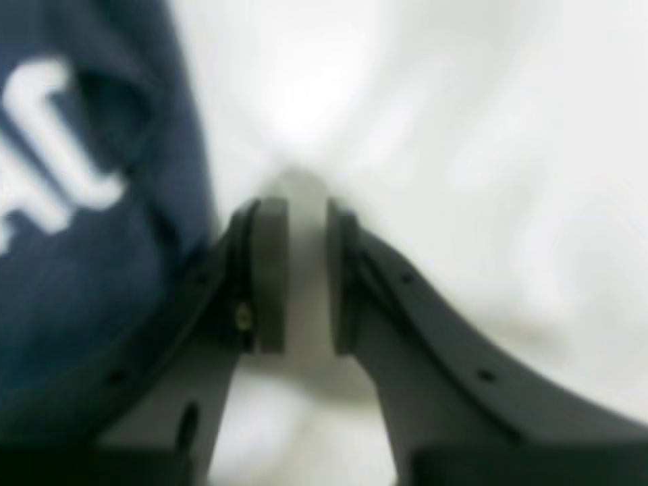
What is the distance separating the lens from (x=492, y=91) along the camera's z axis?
12.0 centimetres

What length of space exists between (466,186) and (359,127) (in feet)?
0.129

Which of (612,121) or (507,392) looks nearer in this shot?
(507,392)

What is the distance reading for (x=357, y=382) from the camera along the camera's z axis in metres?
0.125

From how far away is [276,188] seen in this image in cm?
12.2

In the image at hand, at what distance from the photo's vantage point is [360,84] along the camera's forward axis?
0.118 metres

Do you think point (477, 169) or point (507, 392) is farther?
point (477, 169)

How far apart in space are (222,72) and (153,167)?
3.9 cm

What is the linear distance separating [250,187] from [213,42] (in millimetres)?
50

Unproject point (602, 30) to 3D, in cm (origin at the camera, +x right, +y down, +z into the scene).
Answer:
(8.6, -6.6, 11.8)

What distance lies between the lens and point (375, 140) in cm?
11.9

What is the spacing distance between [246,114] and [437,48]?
0.064m

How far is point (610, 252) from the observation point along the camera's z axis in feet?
0.397

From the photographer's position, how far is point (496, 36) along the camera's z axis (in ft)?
0.391

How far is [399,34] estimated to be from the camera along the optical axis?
0.117 metres

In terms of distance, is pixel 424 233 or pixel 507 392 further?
pixel 424 233

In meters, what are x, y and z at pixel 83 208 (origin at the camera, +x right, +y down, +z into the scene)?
(-0.074, -0.011, 0.110)

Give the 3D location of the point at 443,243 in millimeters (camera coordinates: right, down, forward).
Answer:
(38, 0, 121)

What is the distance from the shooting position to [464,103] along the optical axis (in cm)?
12.0

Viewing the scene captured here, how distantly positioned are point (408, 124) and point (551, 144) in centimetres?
4.6

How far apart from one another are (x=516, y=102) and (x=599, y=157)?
1.22 inches
